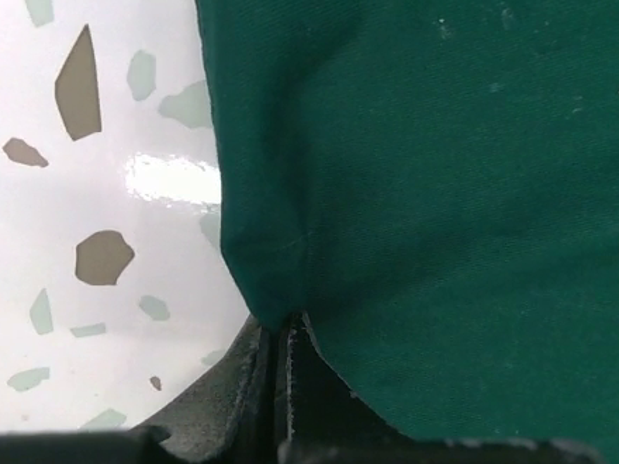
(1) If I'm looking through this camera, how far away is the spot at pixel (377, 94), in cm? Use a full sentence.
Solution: The distance between the lens and the spot at pixel (377, 94) is 12.5 cm.
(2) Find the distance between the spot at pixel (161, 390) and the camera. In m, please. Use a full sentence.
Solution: From the viewpoint of this photo, the spot at pixel (161, 390) is 0.092 m away.
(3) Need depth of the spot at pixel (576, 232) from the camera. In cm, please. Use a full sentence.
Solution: Seen from the camera, the spot at pixel (576, 232) lies at a depth of 13.2 cm.
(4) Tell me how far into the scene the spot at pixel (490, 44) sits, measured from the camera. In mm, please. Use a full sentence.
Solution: The distance between the lens and the spot at pixel (490, 44) is 119 mm.
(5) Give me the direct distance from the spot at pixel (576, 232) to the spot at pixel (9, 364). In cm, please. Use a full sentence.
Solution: The direct distance between the spot at pixel (576, 232) and the spot at pixel (9, 364) works out to 16.3 cm.
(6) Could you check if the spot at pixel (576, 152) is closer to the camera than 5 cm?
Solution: No
